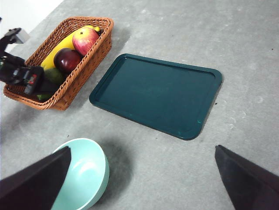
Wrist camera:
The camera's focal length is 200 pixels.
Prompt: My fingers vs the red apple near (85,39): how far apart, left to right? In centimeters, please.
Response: 14.1 cm to the left, approximately.

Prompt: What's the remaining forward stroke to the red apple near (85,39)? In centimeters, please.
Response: The red apple near (85,39) is 40.1 cm ahead.

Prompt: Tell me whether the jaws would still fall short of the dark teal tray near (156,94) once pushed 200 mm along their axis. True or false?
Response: true

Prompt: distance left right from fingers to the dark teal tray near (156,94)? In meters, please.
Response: Estimate: 0.030 m to the right.

